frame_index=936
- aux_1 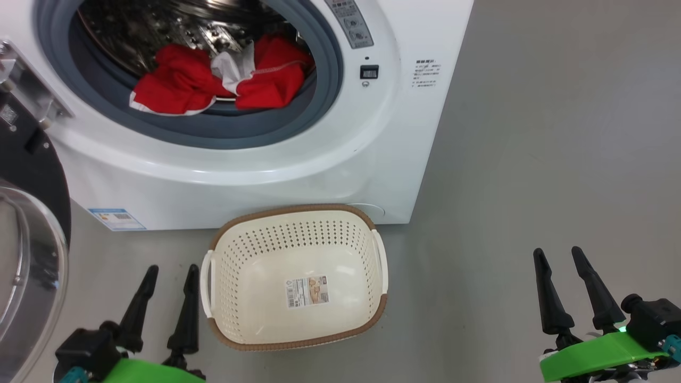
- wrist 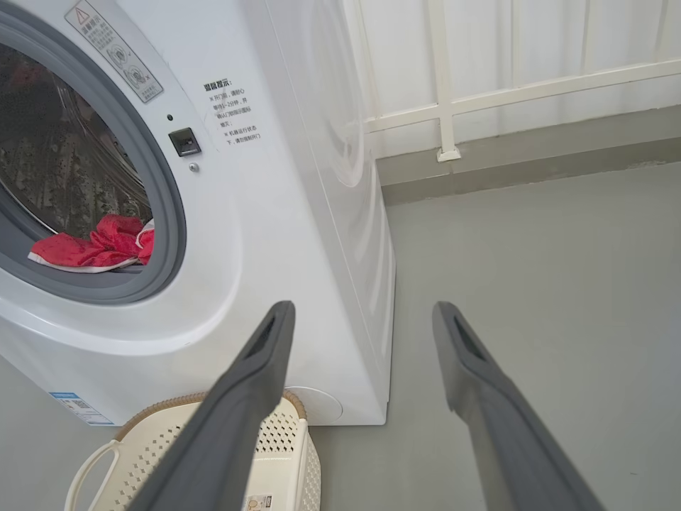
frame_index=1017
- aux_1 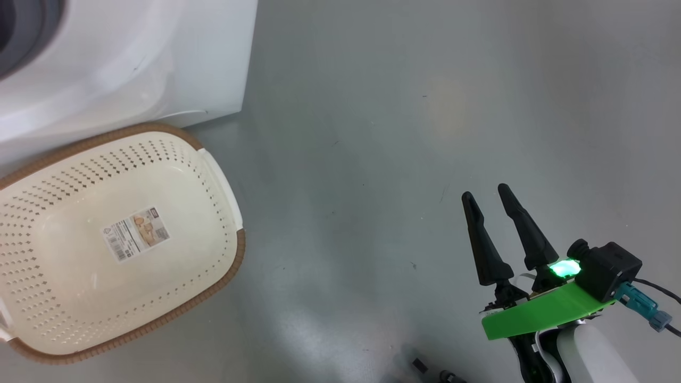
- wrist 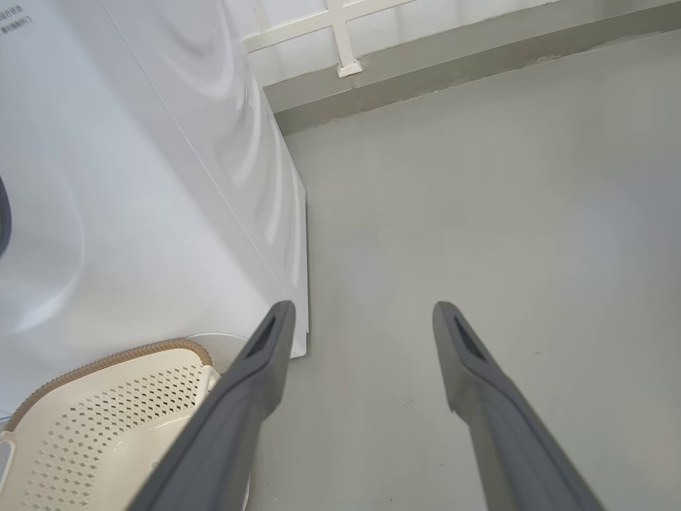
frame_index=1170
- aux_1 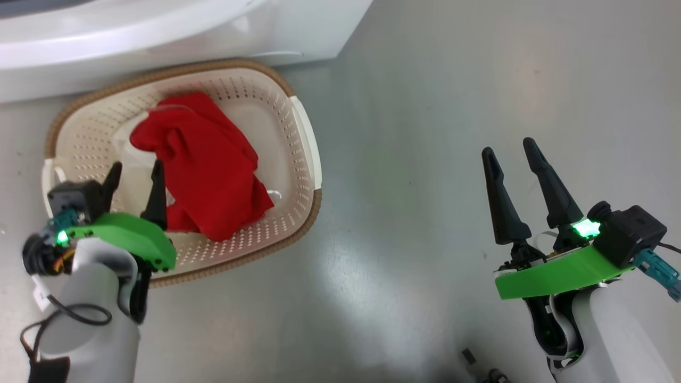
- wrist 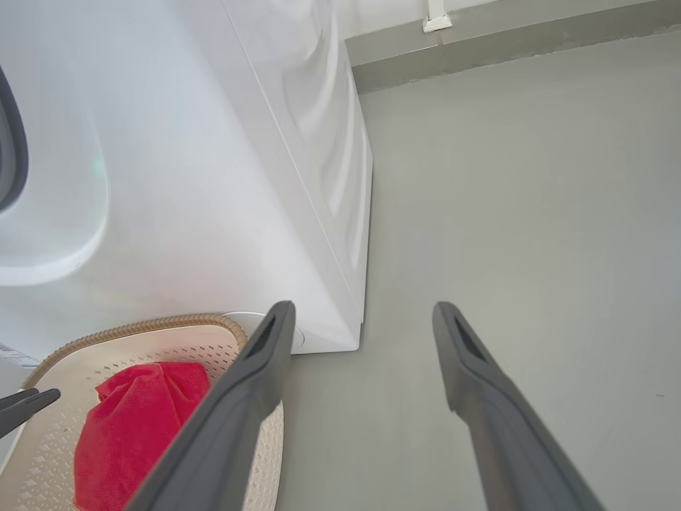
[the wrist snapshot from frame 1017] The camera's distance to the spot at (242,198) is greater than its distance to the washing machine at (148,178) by 12.3 cm.
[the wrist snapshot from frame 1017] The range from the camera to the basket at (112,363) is 43.9 cm.
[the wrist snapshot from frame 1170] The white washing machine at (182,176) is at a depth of 23.5 cm.
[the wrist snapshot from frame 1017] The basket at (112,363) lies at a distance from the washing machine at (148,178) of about 28.9 cm.
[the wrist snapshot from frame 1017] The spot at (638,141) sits 60.4 cm from the camera.
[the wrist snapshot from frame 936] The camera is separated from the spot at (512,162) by 92.4 cm.
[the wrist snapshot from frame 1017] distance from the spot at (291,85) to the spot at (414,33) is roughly 38.6 cm
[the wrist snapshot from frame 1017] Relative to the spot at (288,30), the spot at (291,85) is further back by 15.1 cm.
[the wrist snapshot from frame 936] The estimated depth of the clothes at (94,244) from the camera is 48.1 cm.
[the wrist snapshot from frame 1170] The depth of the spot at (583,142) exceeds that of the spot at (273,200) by 30.9 cm.
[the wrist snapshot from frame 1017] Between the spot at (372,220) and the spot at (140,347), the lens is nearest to the spot at (140,347).
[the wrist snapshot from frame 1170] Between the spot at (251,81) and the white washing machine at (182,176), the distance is 7.7 cm.
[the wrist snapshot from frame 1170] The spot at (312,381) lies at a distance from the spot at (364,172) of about 32.9 cm.
